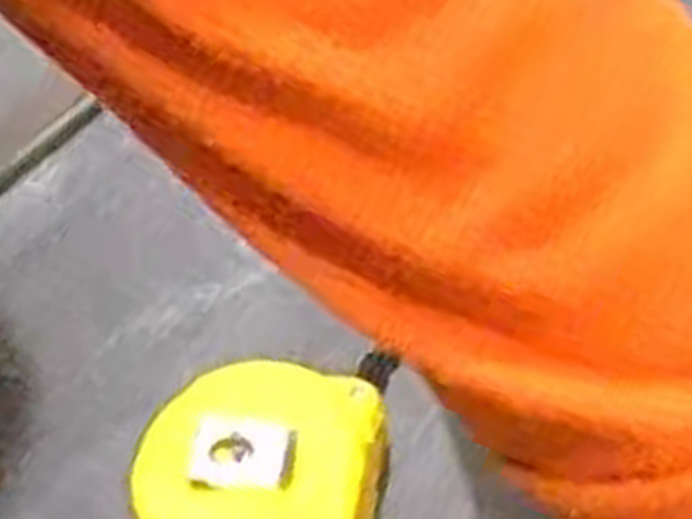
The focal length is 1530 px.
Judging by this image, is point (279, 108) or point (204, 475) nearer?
point (279, 108)

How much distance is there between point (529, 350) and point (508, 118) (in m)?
0.038

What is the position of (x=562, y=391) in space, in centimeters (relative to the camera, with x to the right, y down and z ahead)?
(3.4, 2.1, 23.9)

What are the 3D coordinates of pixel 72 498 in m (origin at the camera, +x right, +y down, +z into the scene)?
(-0.095, 0.083, 0.557)

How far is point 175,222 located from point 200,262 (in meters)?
0.019

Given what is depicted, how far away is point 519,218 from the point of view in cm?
23.1

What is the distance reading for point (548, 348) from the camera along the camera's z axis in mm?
238

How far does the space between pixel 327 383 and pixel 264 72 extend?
0.949 ft

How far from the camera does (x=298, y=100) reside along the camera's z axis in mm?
232

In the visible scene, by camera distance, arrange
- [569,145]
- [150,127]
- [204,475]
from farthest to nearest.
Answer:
[204,475], [150,127], [569,145]

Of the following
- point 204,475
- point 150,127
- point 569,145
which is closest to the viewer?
point 569,145

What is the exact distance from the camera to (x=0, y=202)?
61.3 centimetres

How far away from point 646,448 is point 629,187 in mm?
41

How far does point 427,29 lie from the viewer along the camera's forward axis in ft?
0.736

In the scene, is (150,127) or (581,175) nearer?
(581,175)

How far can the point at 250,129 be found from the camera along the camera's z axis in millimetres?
239

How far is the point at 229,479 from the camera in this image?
49.3 centimetres

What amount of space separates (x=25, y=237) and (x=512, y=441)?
1.238ft

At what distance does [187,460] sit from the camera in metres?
0.496

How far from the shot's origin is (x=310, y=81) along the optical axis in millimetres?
230

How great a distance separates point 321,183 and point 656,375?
0.196ft

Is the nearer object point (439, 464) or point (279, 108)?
point (279, 108)

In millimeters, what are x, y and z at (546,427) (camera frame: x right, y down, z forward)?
(32, 27, 247)
